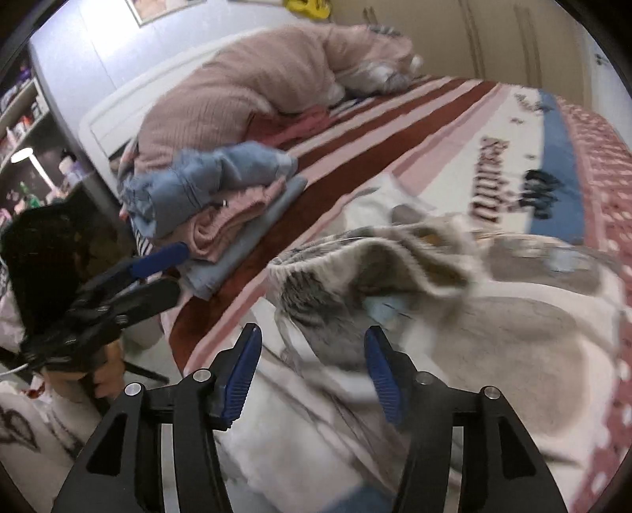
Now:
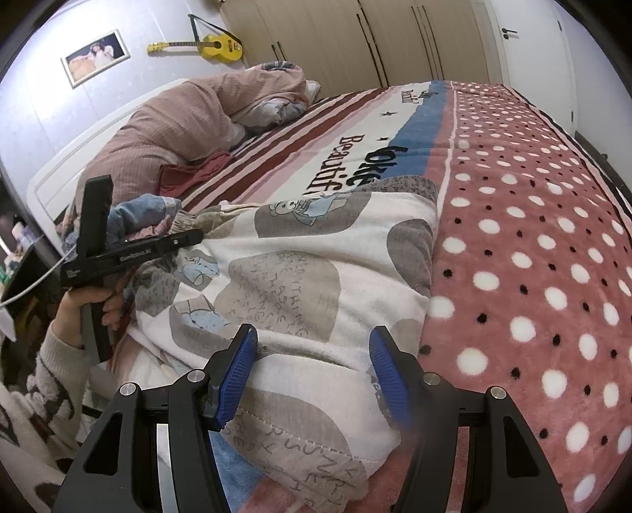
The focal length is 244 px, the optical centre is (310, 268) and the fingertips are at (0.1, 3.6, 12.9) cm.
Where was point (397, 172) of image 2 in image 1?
[565, 215]
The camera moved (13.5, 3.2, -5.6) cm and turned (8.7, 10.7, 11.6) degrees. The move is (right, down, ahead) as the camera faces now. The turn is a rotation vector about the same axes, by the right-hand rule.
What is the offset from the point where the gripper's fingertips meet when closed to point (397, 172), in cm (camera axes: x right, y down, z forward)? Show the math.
Match in image 1: (565, 215)
Lens distortion: too large to triangulate
Depth ≈ 28.3 cm
Right of the camera ≈ 11.2 cm
Down from the camera ≈ -12.4 cm
Offset = (right, down, depth) - fingertips = (11.2, -12.4, 28.3) - (0.1, 3.6, 12.9) = (11.1, -16.0, 15.4) cm
Between the fingers? no
